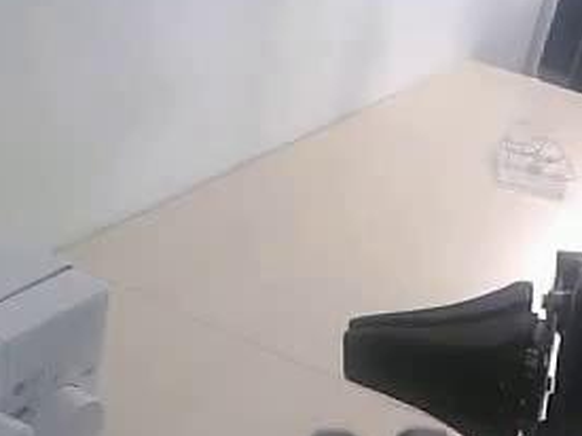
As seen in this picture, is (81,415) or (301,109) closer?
(81,415)

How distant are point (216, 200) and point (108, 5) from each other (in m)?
0.364

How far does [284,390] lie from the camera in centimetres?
95.3

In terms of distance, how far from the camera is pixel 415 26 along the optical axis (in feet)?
5.651

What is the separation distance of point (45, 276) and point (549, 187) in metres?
1.096

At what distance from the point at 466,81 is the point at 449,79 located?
4.0 cm

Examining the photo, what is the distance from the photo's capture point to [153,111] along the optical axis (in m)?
1.157

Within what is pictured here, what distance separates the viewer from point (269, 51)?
133.8 cm

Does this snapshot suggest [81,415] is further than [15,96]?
No

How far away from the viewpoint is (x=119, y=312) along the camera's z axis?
1044mm

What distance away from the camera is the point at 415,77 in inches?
72.26

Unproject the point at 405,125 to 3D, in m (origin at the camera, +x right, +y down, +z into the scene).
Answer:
(0.189, -0.152, 1.716)

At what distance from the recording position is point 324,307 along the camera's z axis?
110.7 centimetres

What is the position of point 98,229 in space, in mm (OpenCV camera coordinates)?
(-207, 13, 1155)

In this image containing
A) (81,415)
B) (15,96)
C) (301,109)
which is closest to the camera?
(81,415)

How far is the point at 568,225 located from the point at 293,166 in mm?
394

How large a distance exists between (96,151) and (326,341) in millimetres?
308

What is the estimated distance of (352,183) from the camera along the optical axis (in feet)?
4.747

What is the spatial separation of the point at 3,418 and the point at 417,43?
4.494 ft

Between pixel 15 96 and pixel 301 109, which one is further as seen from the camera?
pixel 301 109

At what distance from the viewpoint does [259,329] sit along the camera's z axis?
1047 millimetres

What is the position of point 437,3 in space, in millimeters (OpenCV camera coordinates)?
(245, -360, 1747)

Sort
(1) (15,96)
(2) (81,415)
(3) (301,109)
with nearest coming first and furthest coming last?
(2) (81,415) < (1) (15,96) < (3) (301,109)
